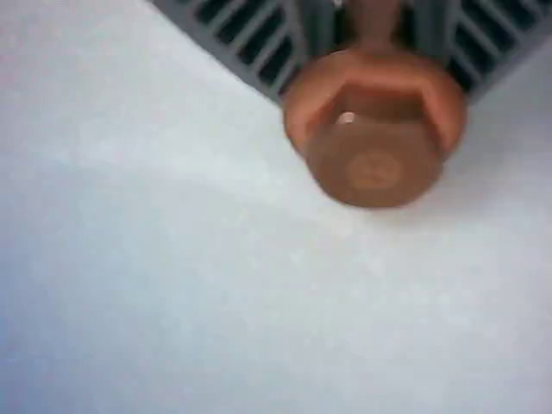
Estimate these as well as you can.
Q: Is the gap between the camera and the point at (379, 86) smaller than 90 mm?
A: Yes.
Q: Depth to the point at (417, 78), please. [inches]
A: 2.7 in.
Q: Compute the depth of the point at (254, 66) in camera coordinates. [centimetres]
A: 7.5 cm.
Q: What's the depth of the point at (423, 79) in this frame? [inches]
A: 2.7 in.
